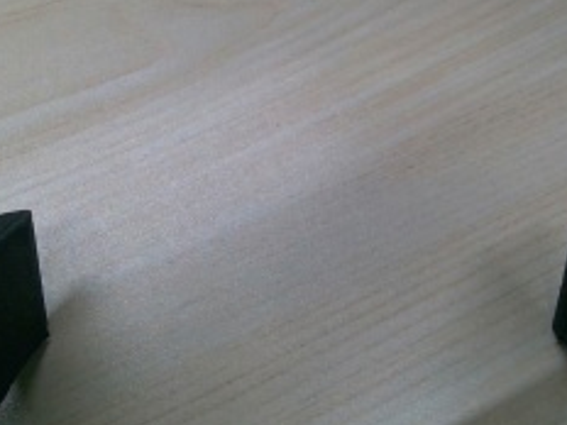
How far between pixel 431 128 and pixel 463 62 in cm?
2.3

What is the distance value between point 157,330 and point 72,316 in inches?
0.64

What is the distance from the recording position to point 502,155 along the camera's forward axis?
11.9 cm

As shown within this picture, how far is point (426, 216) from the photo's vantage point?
0.364 feet

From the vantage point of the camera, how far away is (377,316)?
0.101m

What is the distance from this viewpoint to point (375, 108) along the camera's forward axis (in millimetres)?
122

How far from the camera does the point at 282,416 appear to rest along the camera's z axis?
9.1 centimetres

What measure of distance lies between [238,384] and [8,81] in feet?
0.283

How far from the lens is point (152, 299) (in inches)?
3.89

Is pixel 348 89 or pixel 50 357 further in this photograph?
pixel 348 89

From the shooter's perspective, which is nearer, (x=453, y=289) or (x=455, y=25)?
(x=453, y=289)

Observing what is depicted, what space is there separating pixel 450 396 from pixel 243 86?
0.256 ft

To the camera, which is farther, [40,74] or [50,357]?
[40,74]

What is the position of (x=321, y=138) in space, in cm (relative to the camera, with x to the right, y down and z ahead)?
(0.8, -1.6, 11.8)

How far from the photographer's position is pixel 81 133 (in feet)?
0.374

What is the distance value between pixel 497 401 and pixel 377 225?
38 mm

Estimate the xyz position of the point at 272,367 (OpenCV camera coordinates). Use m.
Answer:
(-0.002, 0.028, 0.095)

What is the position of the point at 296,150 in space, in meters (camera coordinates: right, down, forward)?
(0.003, -0.014, 0.116)

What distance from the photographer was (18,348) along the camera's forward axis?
0.077 meters

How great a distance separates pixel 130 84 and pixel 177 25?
0.021 m

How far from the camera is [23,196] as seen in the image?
10.6 centimetres
